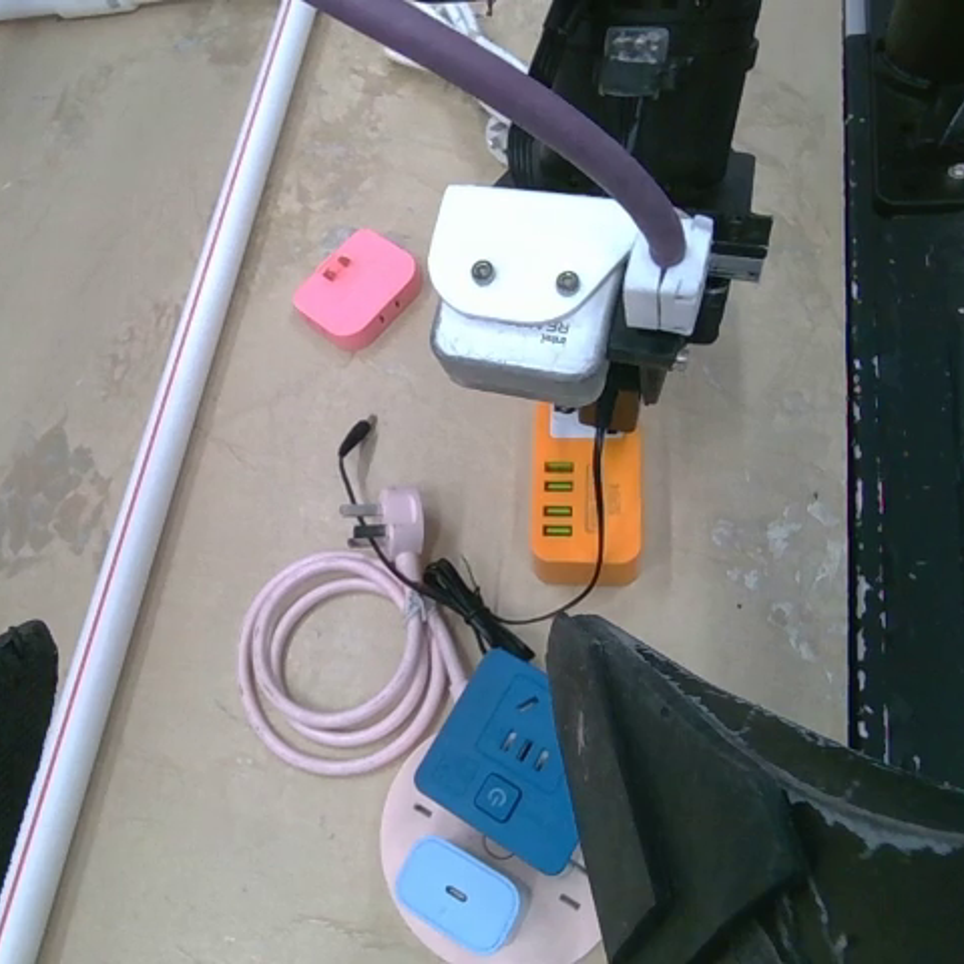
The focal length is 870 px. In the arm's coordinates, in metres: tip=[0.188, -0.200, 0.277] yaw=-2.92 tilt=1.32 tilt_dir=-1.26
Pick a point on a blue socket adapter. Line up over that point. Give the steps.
Blue socket adapter: at (499, 750)
Where the gripper would land: (487, 776)
Offset right in the image ≈ 0.004 m
Offset up in the image ≈ 0.008 m
Image right, in the arm's axes = (cos(yaw), sin(yaw)) = (cos(-2.92), sin(-2.92)) = (-0.976, -0.220)
Image up, in the arm's axes = (-sin(yaw), cos(yaw)) = (0.220, -0.976)
Move = offset right × image right + offset up × image up = 0.004 × (-0.976, -0.220) + 0.008 × (0.220, -0.976) = (-0.002, -0.009) m
New position = tip + move = (0.188, -0.200) + (-0.002, -0.009) = (0.186, -0.209) m
Distance to move = √((-0.002)² + (-0.009)²) = 0.009 m
Already lined up (within 0.02 m)? 0.009 < 0.02, so yes
